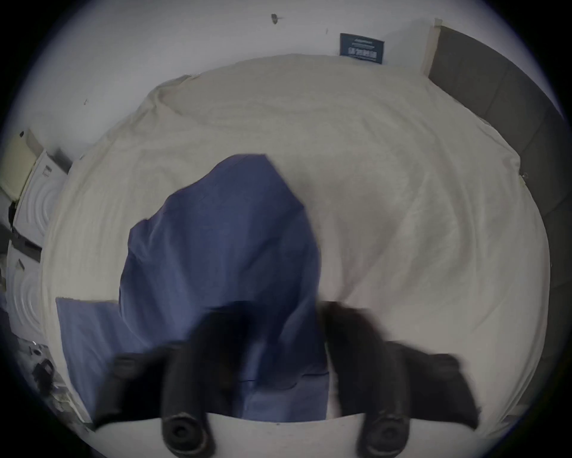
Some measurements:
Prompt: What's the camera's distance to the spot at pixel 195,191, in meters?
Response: 0.132 meters

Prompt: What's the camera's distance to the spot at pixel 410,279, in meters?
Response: 0.100 meters

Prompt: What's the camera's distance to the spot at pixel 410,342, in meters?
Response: 0.083 meters

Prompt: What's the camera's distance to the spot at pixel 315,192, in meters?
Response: 0.136 meters

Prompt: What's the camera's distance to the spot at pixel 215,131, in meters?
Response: 0.189 meters

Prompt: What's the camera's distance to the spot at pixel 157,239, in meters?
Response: 0.119 meters

